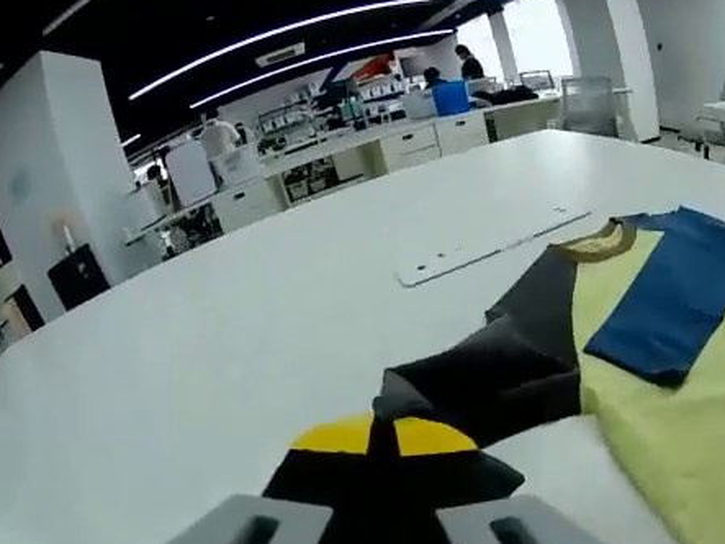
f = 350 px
camera-nearest of the white strip at (488, 249) and the point at (175, 417): The point at (175, 417)
the desk at (216, 361) camera depth: 0.37 m
distance camera to the point at (378, 5): 4.08 m
line length the point at (634, 236) to the white strip at (488, 249): 0.19 m
